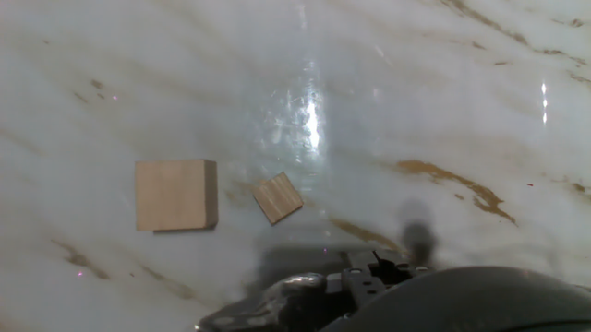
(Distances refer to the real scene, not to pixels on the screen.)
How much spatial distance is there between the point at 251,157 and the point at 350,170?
0.275 ft

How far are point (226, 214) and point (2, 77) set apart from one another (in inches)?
8.56

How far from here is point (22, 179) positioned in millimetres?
343

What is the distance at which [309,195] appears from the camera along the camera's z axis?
349 mm

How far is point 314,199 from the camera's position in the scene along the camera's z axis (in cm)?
34.9

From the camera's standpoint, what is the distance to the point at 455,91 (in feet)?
1.171

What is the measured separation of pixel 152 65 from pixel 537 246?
1.173ft

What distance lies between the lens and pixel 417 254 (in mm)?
351

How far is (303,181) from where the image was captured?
1.147ft

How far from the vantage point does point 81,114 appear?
34.6 cm

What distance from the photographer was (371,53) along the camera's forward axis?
14.00 inches

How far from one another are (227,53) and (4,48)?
185 mm

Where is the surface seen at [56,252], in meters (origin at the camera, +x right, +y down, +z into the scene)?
(-0.199, 0.068, 0.341)

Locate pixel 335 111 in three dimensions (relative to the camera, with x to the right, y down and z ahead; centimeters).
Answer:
(2.9, -4.9, 35.3)

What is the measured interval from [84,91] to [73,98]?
0.010 m

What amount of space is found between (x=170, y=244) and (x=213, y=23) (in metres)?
0.188

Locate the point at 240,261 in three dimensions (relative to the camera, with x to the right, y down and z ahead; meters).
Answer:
(-0.050, 0.076, 0.345)

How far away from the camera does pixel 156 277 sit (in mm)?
343
